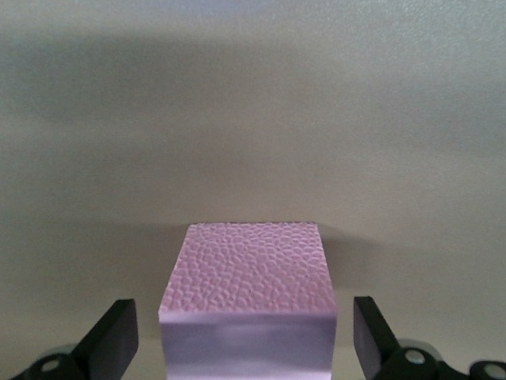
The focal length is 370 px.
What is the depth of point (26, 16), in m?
0.140
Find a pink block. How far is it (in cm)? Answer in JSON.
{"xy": [247, 310], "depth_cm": 11.6}
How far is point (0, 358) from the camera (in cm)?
20.4
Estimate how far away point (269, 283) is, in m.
0.128
